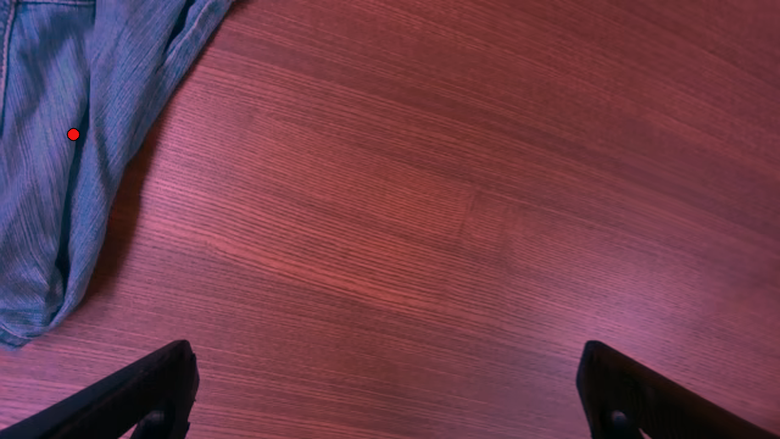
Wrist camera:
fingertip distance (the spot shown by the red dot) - 23 cm
